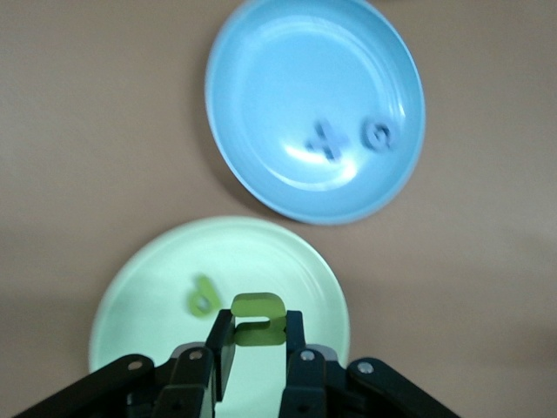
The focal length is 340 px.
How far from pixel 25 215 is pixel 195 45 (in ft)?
0.60

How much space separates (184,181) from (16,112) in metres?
0.12

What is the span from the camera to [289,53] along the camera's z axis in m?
0.30

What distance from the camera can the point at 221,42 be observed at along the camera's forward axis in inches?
10.50

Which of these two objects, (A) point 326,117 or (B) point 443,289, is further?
(B) point 443,289

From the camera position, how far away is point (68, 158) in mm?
248

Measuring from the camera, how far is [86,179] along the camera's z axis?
25.2 centimetres

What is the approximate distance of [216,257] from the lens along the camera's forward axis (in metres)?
0.27

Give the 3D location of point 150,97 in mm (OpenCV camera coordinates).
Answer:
(-103, -91, 265)

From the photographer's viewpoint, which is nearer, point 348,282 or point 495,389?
point 348,282

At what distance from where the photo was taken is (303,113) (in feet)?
0.98

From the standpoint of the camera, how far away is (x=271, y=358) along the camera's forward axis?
28.8 cm

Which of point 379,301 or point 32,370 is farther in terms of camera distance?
point 379,301

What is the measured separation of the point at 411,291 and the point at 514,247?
14.6 centimetres

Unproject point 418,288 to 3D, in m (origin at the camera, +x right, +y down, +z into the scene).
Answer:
(0.139, 0.077, 0.340)

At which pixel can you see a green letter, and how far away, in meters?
(258, 304), 0.148 meters

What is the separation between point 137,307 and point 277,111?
0.19 m

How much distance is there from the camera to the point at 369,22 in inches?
12.14
